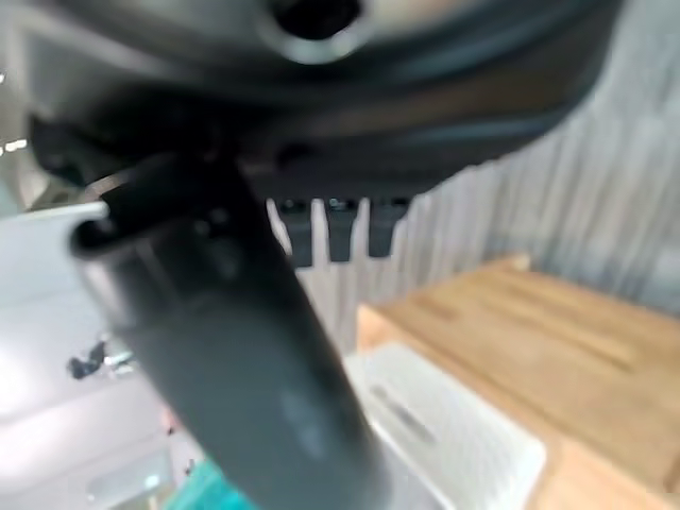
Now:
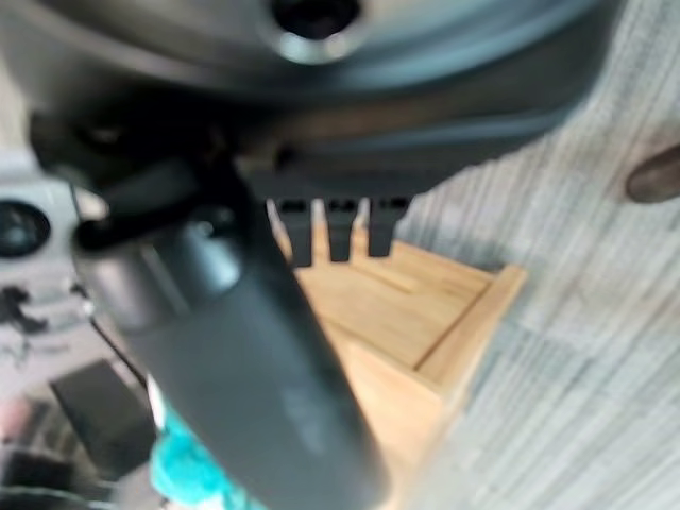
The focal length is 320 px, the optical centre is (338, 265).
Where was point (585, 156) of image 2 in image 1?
out of view
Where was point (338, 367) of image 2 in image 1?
on the gripper
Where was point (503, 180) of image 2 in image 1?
out of view
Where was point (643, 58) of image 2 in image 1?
out of view
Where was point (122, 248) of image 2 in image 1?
on the gripper
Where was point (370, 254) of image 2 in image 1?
on the gripper
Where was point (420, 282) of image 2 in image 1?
[634, 350]
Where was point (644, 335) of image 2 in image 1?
out of view
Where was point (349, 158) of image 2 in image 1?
on the gripper
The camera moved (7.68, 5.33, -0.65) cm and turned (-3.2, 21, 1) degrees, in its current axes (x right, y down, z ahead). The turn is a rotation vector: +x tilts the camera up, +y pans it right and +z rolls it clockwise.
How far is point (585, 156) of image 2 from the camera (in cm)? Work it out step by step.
In image 1: out of view, so can't triangulate
Estimated depth ~ 51.7 cm
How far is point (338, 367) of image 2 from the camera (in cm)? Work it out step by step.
In image 1: it moves with the camera, so can't triangulate
Estimated depth ~ 10.5 cm
